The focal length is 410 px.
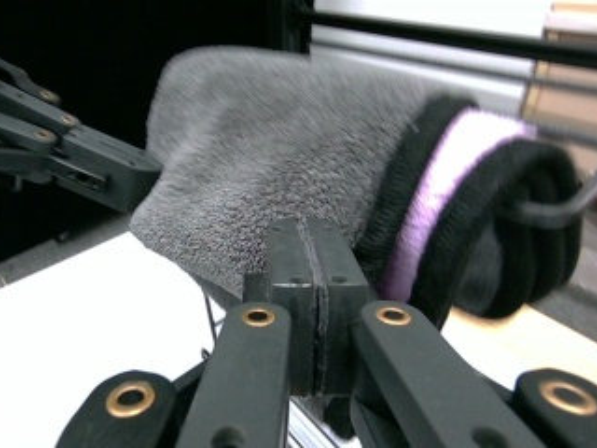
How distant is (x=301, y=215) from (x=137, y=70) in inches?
52.13

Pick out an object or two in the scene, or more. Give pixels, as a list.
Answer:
- rolled cuff [485, 224]

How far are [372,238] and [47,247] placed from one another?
1536 millimetres

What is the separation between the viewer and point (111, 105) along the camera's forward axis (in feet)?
4.068

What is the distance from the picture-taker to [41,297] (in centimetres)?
43.9

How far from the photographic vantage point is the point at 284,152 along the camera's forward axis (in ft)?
0.455

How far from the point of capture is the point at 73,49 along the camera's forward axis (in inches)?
42.80

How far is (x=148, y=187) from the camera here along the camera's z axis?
171 millimetres

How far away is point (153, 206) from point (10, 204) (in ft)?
4.375

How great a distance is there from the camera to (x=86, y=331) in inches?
15.77

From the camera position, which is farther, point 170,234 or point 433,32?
point 433,32

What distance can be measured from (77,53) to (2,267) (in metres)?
0.742

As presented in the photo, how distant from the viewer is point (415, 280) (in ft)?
0.391

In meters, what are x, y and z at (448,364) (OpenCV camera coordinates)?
(0.021, 0.020, 0.058)

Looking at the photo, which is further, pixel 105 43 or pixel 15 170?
pixel 105 43

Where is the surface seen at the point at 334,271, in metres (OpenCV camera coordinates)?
(0.007, 0.009, 0.081)

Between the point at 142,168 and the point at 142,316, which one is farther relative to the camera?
the point at 142,316

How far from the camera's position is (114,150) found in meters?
0.166
